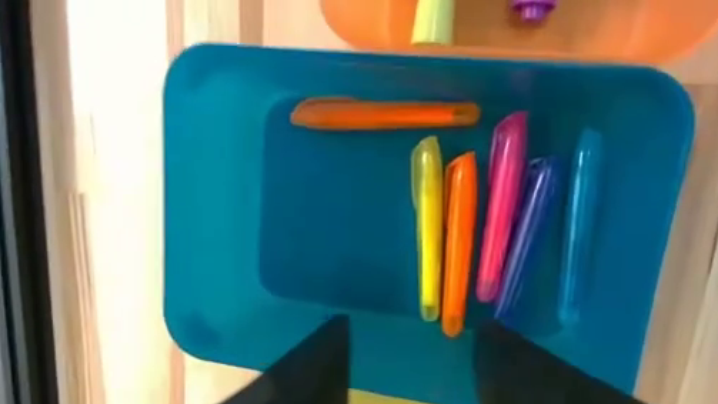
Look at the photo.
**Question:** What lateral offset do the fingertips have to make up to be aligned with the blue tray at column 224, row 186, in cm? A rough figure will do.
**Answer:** My estimate is 8 cm left.

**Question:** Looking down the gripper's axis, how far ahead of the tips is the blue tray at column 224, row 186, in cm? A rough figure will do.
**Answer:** Looks like 11 cm.

